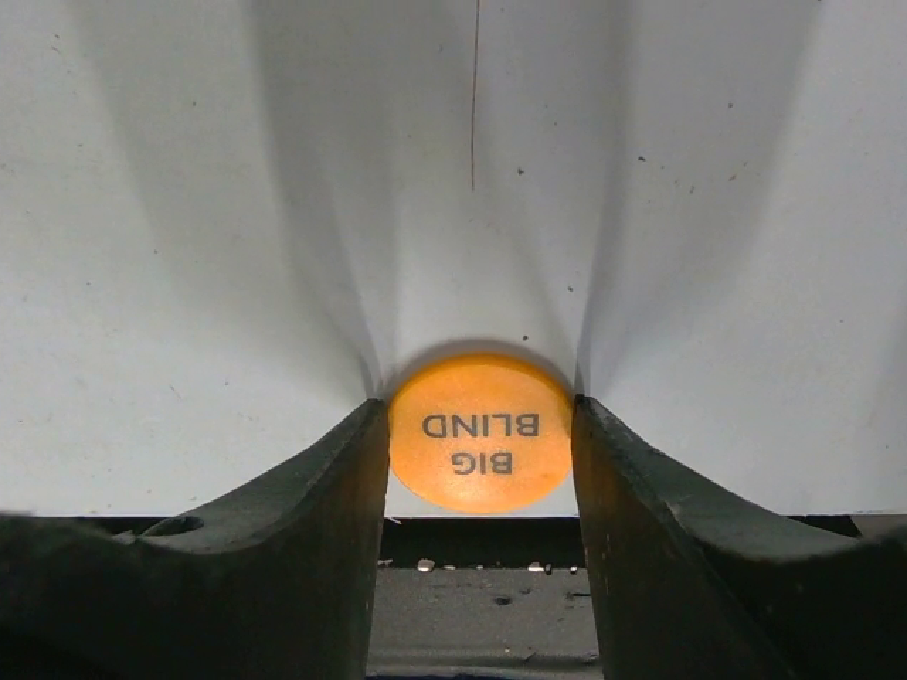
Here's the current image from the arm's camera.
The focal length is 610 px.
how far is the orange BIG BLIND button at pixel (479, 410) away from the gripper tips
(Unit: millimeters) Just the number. 8
